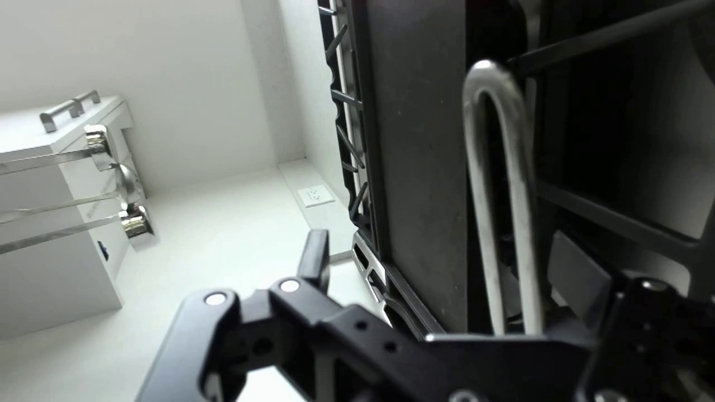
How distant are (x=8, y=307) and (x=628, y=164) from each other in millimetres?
919

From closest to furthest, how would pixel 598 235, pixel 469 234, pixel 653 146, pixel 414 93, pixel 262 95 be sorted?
pixel 653 146, pixel 598 235, pixel 469 234, pixel 414 93, pixel 262 95

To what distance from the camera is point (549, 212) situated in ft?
0.97

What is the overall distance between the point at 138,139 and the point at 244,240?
584 millimetres

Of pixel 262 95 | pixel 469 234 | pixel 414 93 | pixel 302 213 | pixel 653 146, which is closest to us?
pixel 653 146

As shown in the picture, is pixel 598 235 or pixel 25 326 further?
pixel 25 326

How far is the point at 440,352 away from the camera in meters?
0.08

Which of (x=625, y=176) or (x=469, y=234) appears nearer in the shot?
(x=625, y=176)

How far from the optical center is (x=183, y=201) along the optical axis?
1267 millimetres

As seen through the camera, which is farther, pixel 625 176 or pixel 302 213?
pixel 302 213

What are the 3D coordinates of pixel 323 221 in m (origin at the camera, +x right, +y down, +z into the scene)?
(-0.089, 0.045, 0.993)

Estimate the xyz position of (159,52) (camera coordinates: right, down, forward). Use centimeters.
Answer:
(-59.6, -44.8, 121.7)

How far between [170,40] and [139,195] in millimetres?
767

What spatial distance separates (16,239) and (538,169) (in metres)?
0.76

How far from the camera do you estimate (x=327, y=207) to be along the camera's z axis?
1060 millimetres

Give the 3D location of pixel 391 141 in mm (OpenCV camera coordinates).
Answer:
(33, -65, 434)

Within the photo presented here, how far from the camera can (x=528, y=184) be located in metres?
0.11

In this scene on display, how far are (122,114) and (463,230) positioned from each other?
3.980 feet

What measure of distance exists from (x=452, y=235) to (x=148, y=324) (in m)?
0.63

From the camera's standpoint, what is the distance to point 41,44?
1122 mm

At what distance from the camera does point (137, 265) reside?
36.99 inches

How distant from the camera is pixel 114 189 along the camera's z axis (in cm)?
68.9

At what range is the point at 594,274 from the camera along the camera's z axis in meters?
0.13
